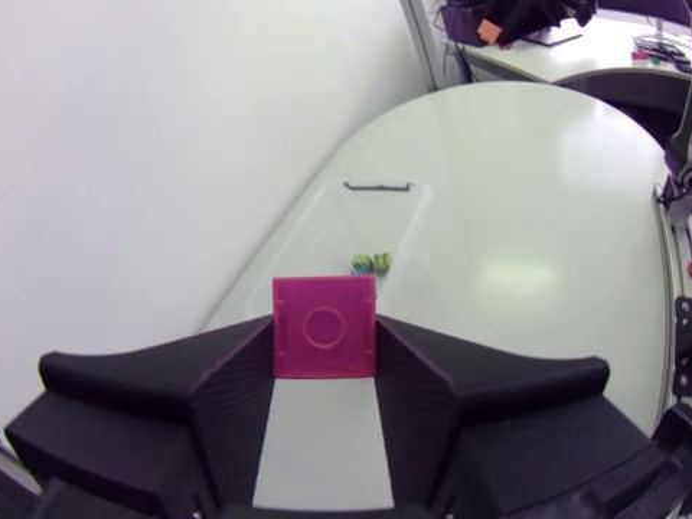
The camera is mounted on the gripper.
Prompt: Would you say the pinkish-red brick at [325, 327] lies more than 49 millimetres from where the camera is? (Y/N)
Response: Y

Prompt: Work out how far the point at [149, 175] is from the camera's viewpoint.
Response: I'd estimate 527 millimetres.

Prompt: What's the range from the camera to the point at [139, 36]?
Response: The depth is 420 millimetres.

Prompt: What's the z-distance of the point at [265, 296] from the camera?
Response: About 455 millimetres from the camera.

Prompt: How far does the point at [364, 144] lie from the point of view of this shot?
Response: Around 932 millimetres.

Prompt: What's the camera's distance to the point at [173, 212]?
Response: 591 millimetres.

